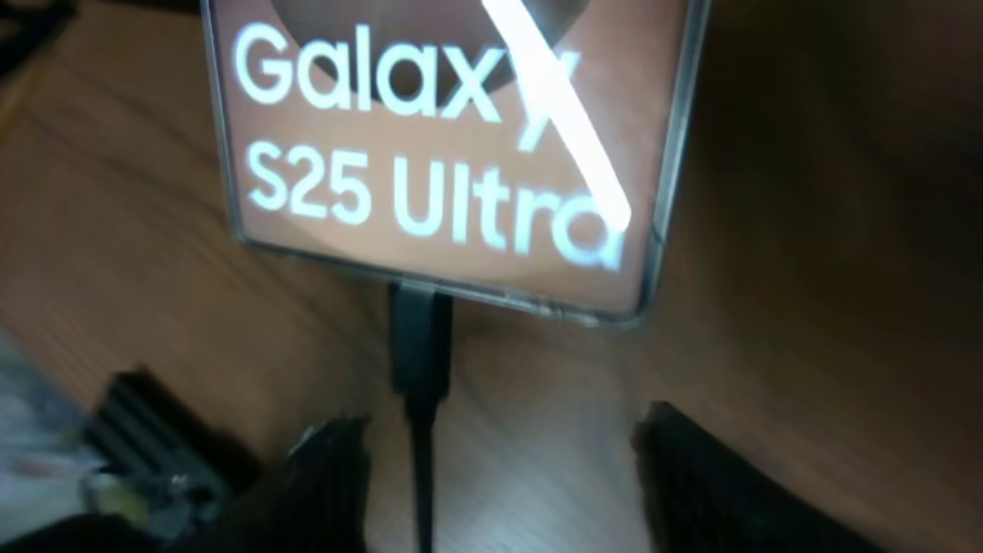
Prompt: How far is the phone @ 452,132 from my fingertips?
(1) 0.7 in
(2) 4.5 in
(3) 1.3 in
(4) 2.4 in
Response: (4)

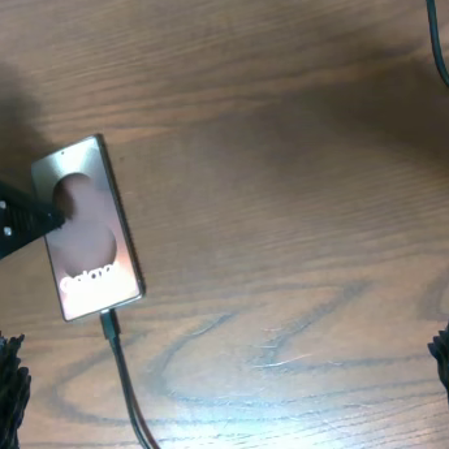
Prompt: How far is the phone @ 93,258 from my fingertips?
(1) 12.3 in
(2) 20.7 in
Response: (1)

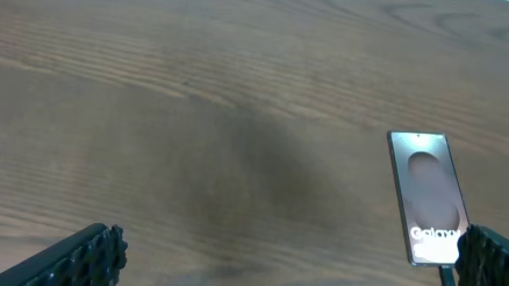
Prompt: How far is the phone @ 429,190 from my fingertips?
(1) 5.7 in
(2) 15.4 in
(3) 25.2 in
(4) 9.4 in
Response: (2)

